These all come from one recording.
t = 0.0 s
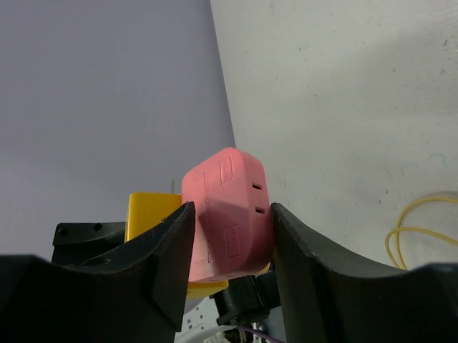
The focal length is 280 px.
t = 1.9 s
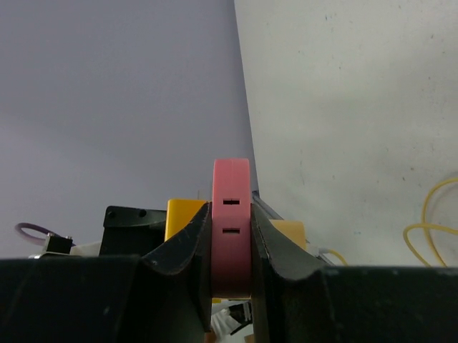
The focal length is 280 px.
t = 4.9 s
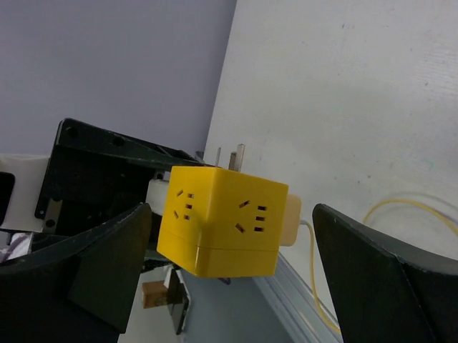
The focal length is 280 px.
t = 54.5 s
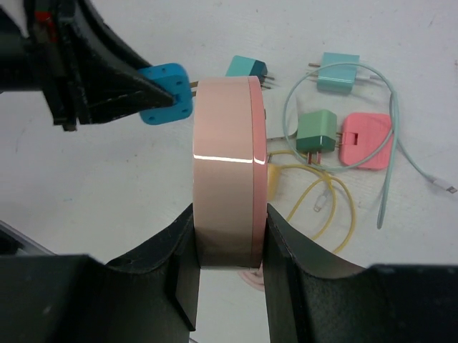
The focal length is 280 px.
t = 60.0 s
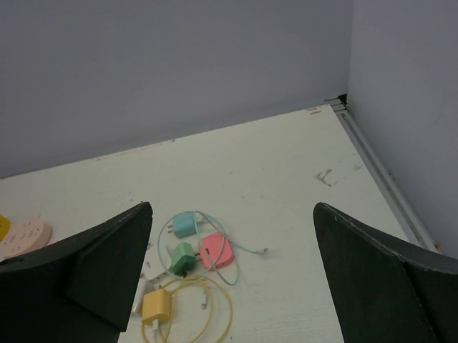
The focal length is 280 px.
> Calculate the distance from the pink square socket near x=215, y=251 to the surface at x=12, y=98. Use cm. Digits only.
68.1
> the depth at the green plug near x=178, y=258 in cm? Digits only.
49.0
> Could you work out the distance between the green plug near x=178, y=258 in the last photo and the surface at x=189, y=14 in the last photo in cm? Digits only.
51.8
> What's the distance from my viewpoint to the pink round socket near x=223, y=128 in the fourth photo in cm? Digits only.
10.5
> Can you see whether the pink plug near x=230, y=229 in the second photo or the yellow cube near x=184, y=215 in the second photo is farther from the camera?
yellow cube
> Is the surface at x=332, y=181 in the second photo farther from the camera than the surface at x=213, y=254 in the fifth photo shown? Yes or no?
No.
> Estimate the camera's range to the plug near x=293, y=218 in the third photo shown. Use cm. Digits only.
21.1
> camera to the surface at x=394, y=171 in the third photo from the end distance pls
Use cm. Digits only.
30.3
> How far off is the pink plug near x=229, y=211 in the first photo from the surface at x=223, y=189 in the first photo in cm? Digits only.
1.3
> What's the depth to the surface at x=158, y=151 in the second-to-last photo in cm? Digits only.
40.3
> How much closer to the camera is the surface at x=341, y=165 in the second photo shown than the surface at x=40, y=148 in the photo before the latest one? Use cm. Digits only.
9.1
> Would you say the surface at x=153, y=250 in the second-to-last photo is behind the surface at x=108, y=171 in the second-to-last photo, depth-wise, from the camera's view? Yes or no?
No.
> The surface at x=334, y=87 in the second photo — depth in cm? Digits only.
34.7
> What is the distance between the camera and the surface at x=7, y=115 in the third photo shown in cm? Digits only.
57.6
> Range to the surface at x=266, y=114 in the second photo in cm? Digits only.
58.8
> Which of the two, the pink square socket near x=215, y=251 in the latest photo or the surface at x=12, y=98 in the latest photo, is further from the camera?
surface at x=12, y=98 in the latest photo
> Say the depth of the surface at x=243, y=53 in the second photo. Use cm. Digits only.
65.4
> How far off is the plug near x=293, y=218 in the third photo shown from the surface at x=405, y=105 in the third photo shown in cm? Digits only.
19.2
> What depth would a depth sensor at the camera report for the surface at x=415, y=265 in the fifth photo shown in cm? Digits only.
6.8
